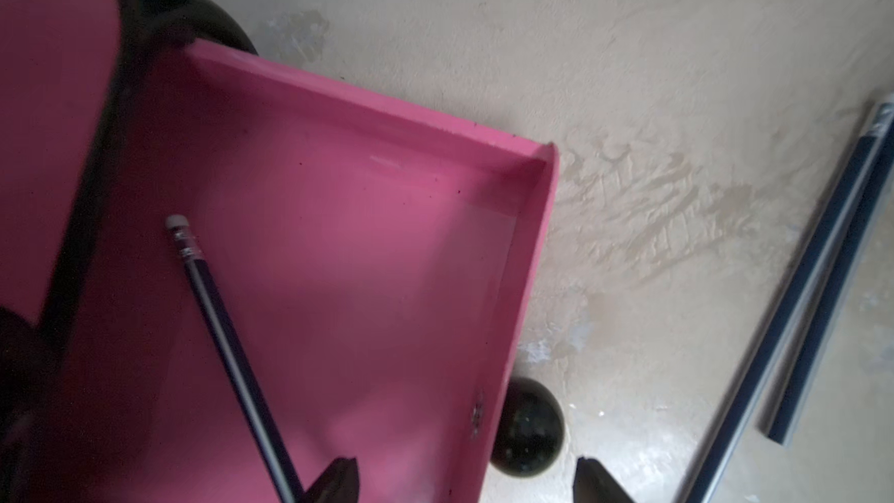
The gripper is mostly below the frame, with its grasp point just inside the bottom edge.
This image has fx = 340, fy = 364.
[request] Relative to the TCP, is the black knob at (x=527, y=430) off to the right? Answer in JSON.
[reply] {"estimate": true}
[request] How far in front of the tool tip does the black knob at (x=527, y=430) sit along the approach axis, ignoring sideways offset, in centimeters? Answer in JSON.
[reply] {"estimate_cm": 1.9}
